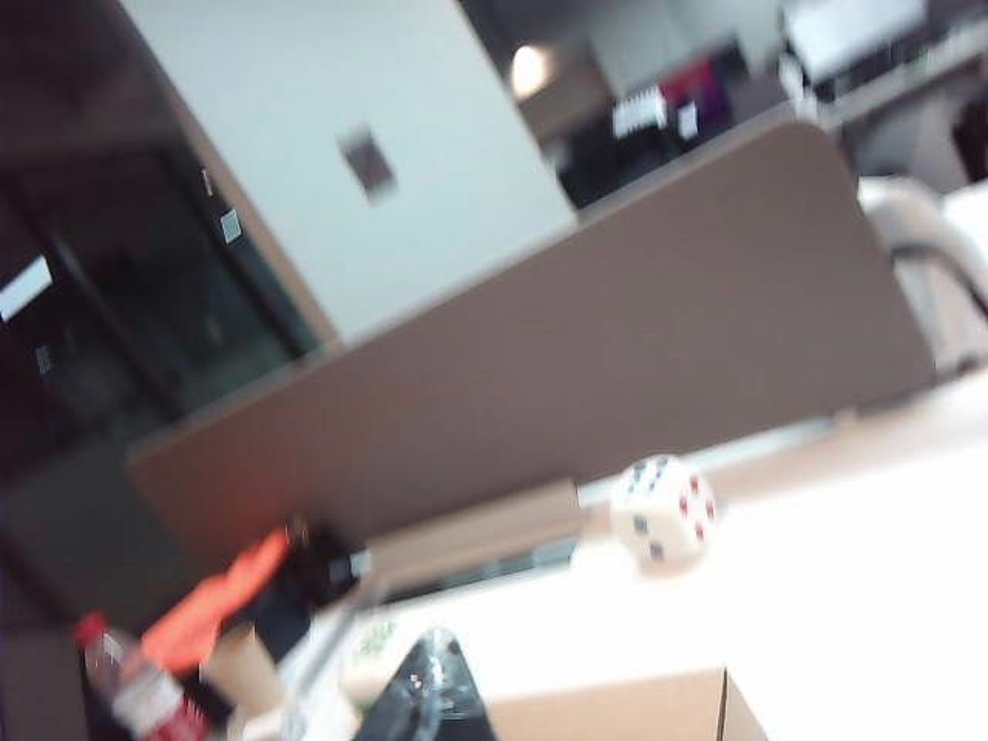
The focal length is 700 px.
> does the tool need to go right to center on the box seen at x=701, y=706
Yes.
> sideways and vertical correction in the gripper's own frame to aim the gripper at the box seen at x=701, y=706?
Right by 12.9 cm and down by 33.0 cm.
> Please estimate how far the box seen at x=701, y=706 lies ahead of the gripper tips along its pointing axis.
20.7 cm.
